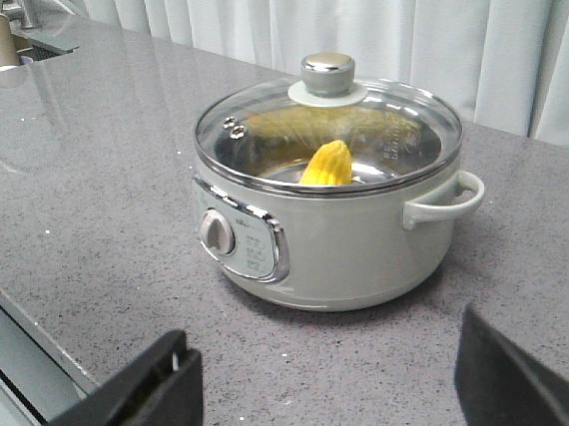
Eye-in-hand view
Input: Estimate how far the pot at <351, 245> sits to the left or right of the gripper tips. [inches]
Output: Right 0.9 in.
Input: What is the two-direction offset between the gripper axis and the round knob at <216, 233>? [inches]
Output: Left 3.5 in, then down 3.0 in.
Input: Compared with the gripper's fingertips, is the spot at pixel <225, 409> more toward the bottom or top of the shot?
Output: Bottom.
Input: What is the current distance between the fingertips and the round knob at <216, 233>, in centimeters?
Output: 30.2 cm.
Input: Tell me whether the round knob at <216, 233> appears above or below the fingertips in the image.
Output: Above.
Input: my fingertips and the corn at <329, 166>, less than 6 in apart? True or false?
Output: False.
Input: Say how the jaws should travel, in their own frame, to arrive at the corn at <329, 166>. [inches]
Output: Right 0.3 in, then down 1.5 in, then forward 14.2 in.
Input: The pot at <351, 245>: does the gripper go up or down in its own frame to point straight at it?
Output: Down.
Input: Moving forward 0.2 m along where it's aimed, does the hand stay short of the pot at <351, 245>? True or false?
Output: True.
